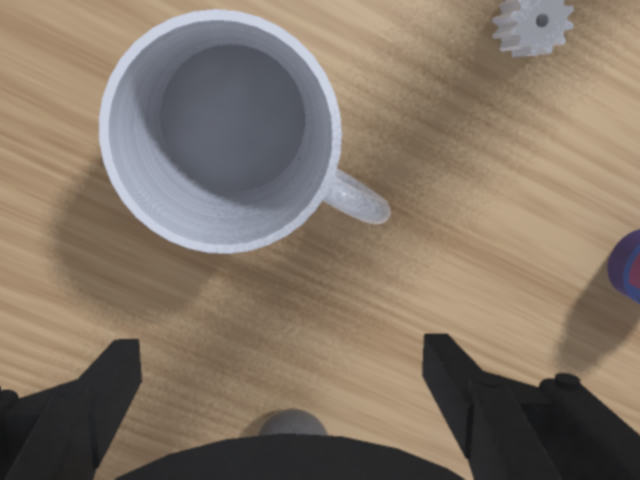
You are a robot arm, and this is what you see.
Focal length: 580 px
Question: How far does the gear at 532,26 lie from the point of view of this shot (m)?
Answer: 0.277

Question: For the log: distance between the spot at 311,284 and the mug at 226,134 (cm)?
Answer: 9.4

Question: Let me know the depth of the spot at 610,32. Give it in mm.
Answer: 304

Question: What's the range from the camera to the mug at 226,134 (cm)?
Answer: 29.1

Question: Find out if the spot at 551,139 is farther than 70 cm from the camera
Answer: nope

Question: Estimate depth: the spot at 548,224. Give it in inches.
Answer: 12.9

